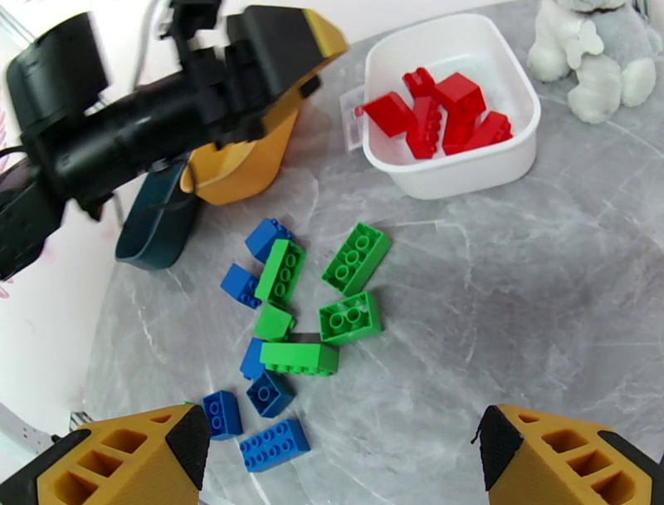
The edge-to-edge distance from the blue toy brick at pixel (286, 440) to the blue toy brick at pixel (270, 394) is 1.4 centimetres.
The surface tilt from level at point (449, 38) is 80°.
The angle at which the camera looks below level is 48°.
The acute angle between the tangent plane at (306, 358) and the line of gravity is 89°.
